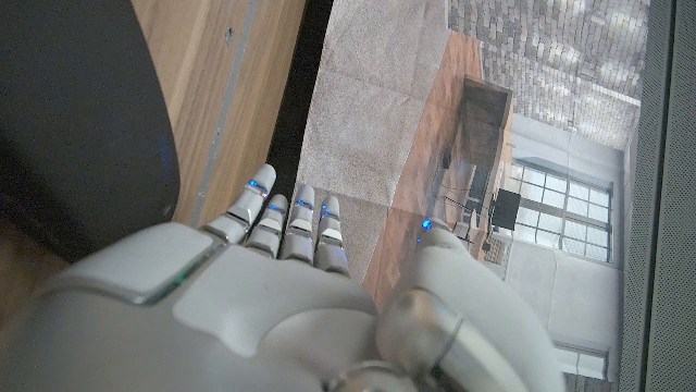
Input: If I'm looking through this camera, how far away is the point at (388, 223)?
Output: 48.1 cm
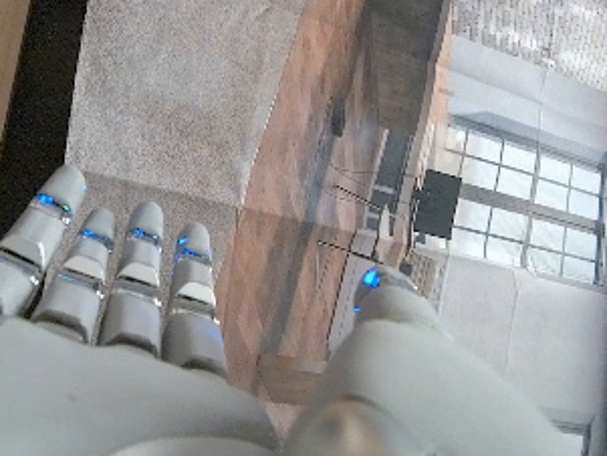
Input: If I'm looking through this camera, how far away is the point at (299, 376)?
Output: 52.7 cm
